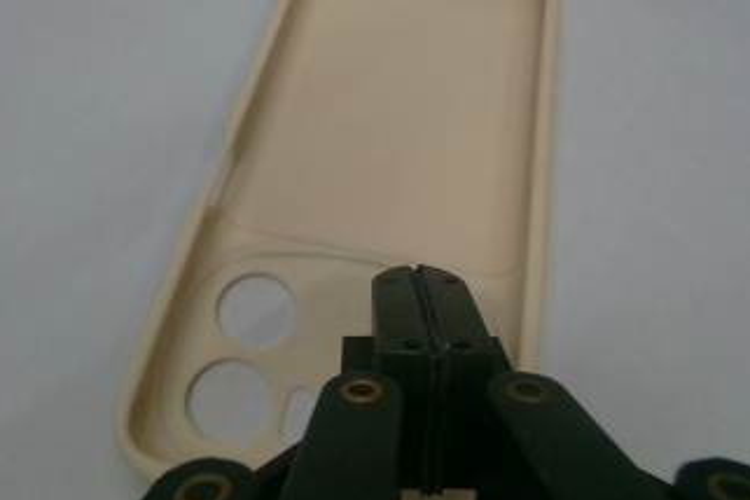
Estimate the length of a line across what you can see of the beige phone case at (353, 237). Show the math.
True span ≈ 8.8 cm
Endpoints: (183, 229), (543, 248)
Span in the image = √((543 - 183)² + (248 - 229)²) = 361 px
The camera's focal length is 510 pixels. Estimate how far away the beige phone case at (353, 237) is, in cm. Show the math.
Depth = focal length × true span / span in the image = 510 × 8.8 / 361 = 12.4 cm
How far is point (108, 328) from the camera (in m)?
0.114
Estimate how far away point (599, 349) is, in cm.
11.4
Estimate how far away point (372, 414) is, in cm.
6.4
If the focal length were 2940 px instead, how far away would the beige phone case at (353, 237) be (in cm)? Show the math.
Depth = focal length × true span / span in the image = 2940 × 8.8 / 361 = 71.7 cm
